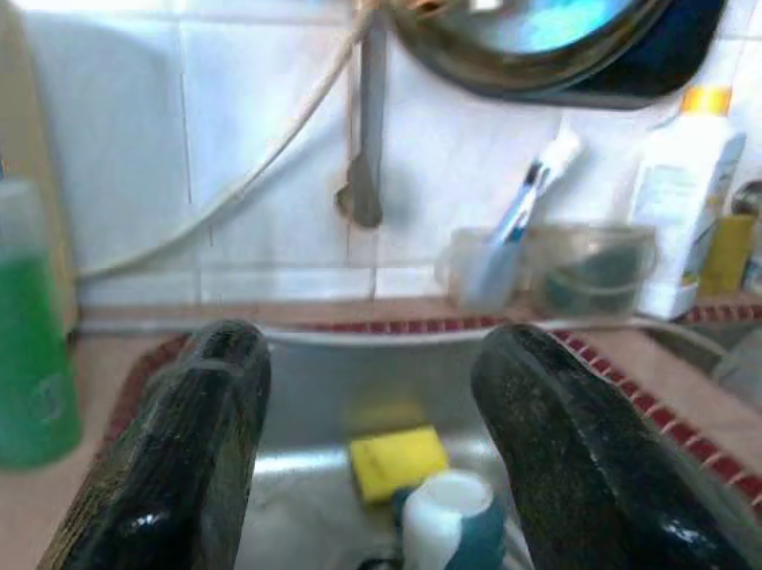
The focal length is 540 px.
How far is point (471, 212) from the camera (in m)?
0.585
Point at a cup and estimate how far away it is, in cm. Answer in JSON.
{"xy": [451, 546], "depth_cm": 38.9}
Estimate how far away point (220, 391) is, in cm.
7.5
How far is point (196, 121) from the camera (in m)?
0.502
